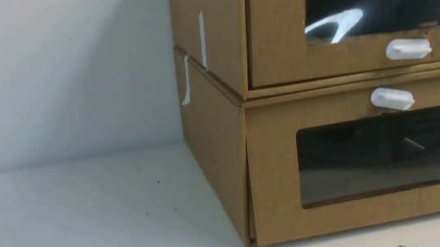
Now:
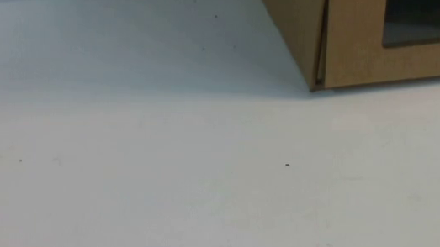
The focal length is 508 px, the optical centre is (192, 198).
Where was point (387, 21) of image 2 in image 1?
[302, 187]
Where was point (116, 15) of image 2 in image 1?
[66, 187]
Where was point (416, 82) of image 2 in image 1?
[339, 234]
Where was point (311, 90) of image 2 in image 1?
out of view
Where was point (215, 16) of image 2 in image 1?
[157, 181]
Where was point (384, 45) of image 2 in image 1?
[303, 207]
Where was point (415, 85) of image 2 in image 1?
[338, 236]
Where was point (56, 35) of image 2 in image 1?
[8, 211]
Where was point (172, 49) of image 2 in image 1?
[118, 217]
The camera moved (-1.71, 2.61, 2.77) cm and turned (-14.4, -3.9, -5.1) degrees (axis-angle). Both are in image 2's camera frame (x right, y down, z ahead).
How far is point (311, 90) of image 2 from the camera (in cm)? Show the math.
Same point in image 1: out of view, so can't triangulate
Depth by eye: about 42.3 cm
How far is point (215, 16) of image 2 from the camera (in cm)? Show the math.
Same point in image 1: (157, 181)
Lens distortion: small
Without the rotation = (157, 181) rotated by (14.4, 3.9, 5.1) degrees = (199, 48)
Shift in y = 48 - 16 = 32 px
Pixels from centre = 48 - 198 = -150 px
Depth = (focal length * move down - pixels from centre * move ahead) / shift = (508 * 2.61 - (-150) * 2.77) / 32 = (1325.88 - (-415.5)) / 32 = 1741.38 / 32 = 54.4 cm
